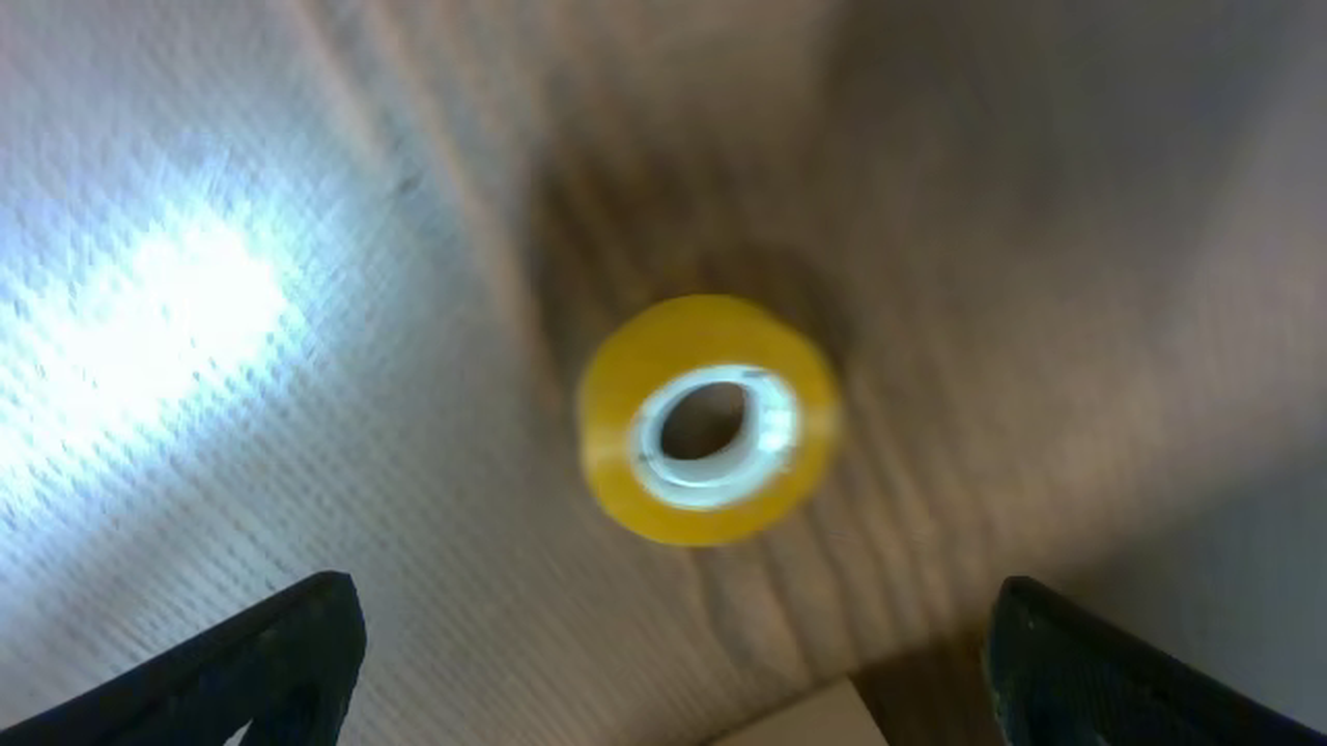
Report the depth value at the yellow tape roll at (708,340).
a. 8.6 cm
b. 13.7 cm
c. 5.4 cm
b. 13.7 cm

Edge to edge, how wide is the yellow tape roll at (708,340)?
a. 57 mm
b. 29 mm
a. 57 mm

